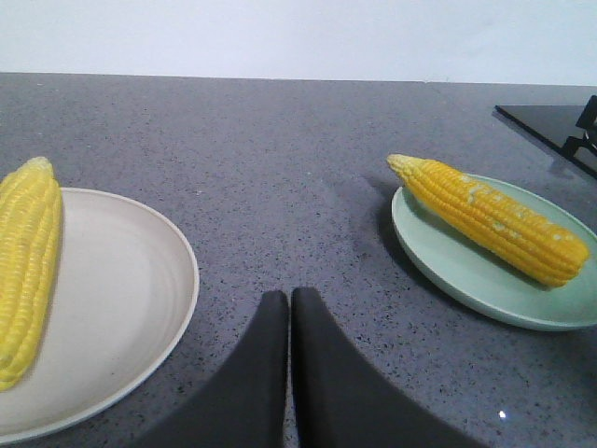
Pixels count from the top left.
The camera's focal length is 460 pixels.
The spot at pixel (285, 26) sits 63 cm from the camera.
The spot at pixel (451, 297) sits 36 cm from the camera.
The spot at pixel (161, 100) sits 55 cm from the camera.
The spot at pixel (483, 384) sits 30 cm from the camera.
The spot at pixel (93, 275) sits 31 cm from the camera.
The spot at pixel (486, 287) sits 36 cm from the camera.
